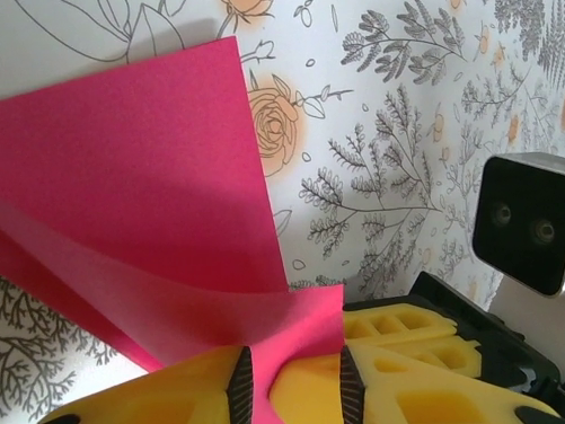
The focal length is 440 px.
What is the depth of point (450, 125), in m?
0.229
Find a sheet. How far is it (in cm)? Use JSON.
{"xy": [405, 56], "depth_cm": 18.3}
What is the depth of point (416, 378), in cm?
7.2
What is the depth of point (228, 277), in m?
0.124
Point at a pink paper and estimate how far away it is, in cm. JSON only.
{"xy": [109, 188], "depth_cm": 9.2}
